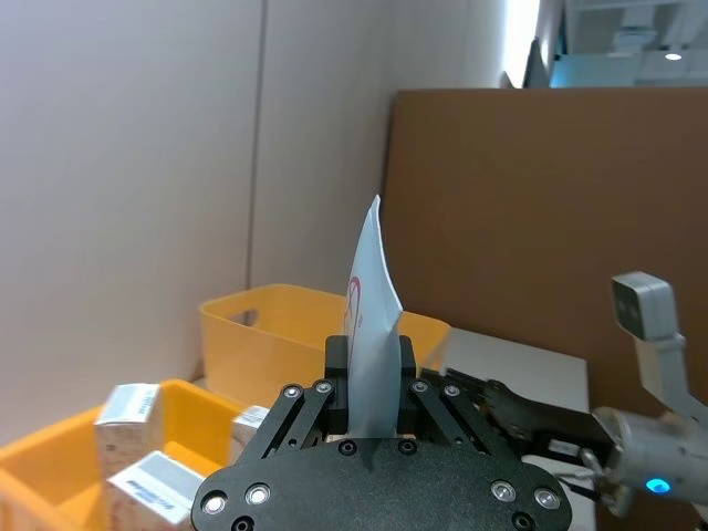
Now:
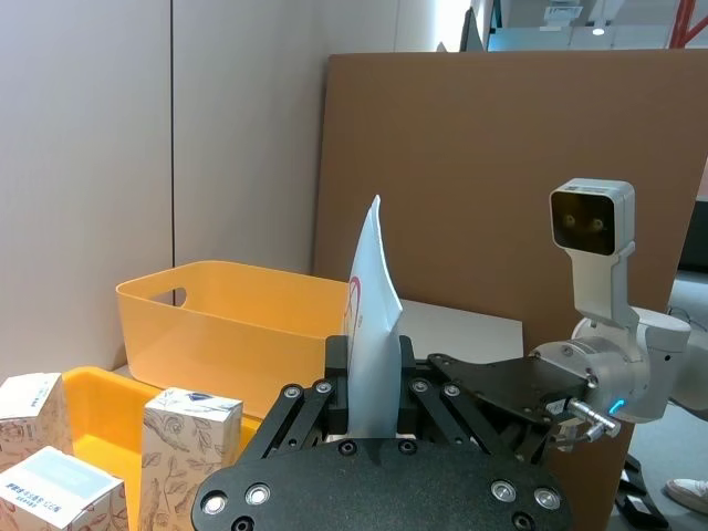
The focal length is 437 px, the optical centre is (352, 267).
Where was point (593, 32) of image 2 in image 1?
[667, 57]
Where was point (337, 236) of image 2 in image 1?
[398, 263]
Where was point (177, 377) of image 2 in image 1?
[247, 392]
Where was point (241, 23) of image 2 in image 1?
[319, 66]
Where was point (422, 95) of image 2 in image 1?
[487, 130]
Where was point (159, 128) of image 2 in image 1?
[244, 163]
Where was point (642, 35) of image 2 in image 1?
out of view
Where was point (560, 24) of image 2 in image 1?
[630, 50]
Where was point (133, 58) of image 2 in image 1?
[227, 101]
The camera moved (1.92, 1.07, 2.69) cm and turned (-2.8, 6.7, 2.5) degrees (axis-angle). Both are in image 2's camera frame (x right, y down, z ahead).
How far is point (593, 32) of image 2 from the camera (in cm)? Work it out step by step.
Same point in image 1: (667, 57)
Lens distortion: small
Without the rotation = (667, 57) rotated by (2.8, -6.7, -2.5) degrees = (592, 34)
Shift in y = 34 - 32 = 2 px, too small to triangulate
Estimated depth: about 391.8 cm
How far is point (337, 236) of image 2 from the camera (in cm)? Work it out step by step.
Same point in image 1: (398, 263)
Lens distortion: small
Without the rotation = (398, 263) rotated by (2.8, -6.7, -2.5) degrees = (346, 241)
Shift in x = 346 - 337 = 9 px, too small to triangulate
Estimated depth: about 101.3 cm
